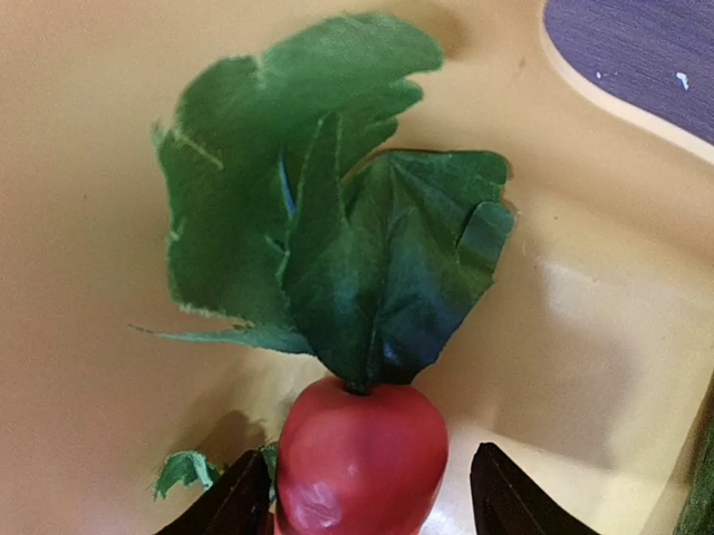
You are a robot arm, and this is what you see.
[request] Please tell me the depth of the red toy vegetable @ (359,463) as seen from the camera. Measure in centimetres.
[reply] The camera is 6.8 centimetres from the red toy vegetable @ (359,463).
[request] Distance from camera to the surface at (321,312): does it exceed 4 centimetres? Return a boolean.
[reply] True
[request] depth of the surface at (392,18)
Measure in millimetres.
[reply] 39 millimetres or so.
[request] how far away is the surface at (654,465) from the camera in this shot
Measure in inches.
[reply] Approximately 3.4 inches.
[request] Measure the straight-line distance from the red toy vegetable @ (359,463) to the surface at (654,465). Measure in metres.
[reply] Close to 0.102 metres.
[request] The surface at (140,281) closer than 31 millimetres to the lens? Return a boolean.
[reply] False
